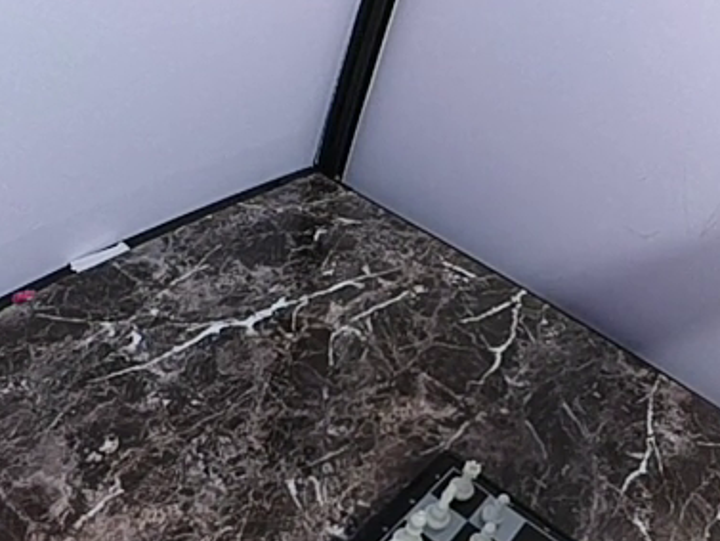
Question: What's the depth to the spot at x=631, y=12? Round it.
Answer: 0.61 metres

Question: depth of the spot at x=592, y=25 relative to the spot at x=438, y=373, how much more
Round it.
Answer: 0.09 metres

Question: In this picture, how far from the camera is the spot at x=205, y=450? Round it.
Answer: 0.43 metres

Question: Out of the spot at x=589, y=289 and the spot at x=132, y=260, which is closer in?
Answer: the spot at x=132, y=260

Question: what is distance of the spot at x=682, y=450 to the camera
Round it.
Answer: 0.54 metres

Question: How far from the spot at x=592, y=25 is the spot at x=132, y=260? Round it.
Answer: 0.52 metres

